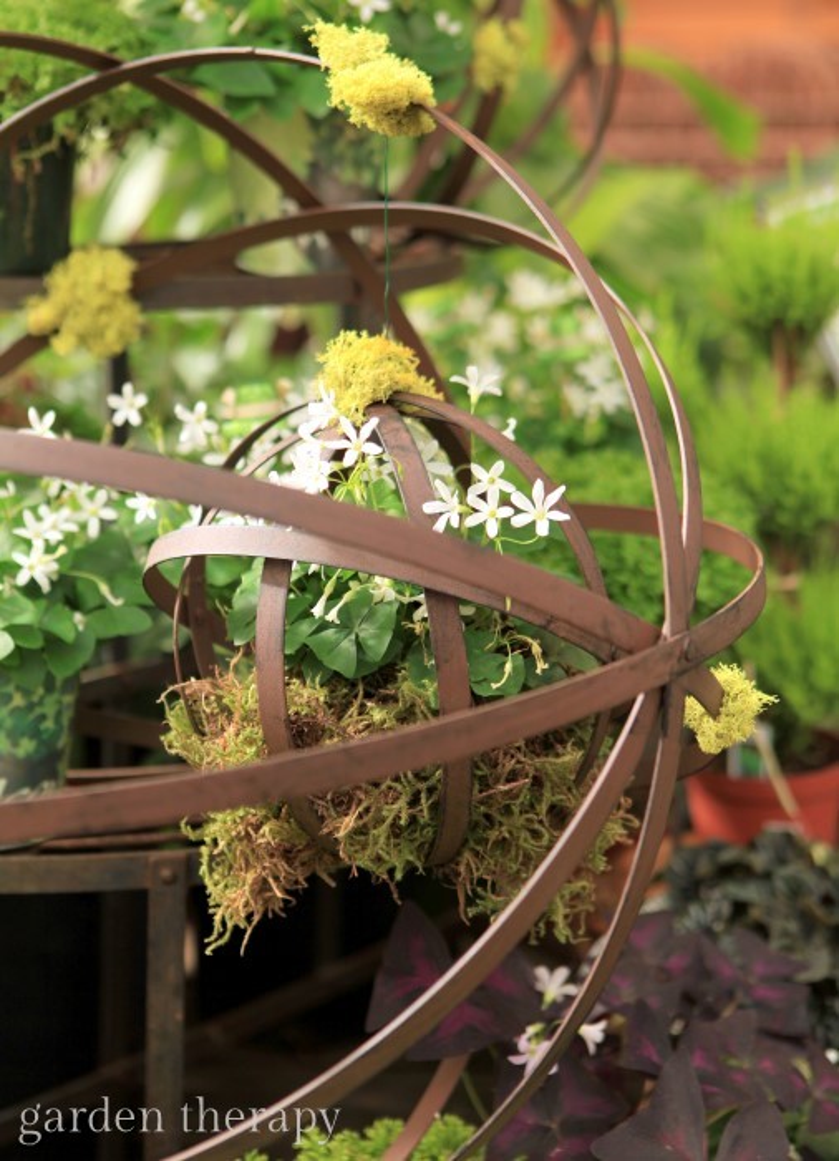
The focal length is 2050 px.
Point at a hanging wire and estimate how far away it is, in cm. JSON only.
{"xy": [387, 234], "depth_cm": 82.0}
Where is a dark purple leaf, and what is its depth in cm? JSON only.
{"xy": [468, 1017], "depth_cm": 89.2}
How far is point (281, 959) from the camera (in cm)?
115.6
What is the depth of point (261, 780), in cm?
67.7
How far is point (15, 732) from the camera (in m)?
0.863
